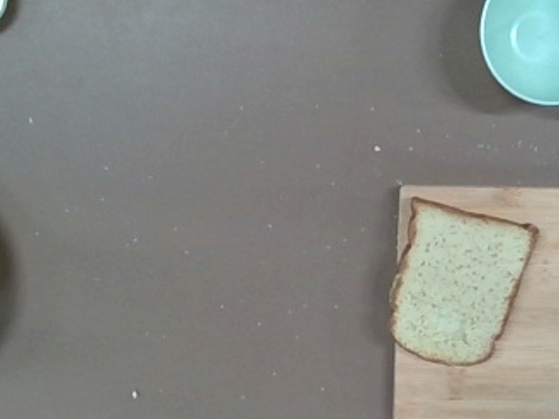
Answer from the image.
depth of the surface at [306, 78] ... 0.601 meters
line length the surface at [223, 328] to the surface at [311, 46] ... 0.277 meters
the surface at [169, 392] range from camera ... 0.661 meters
true distance the surface at [481, 363] to the surface at [104, 95] ... 0.430 meters
measured depth of the surface at [481, 363] ... 0.598 meters
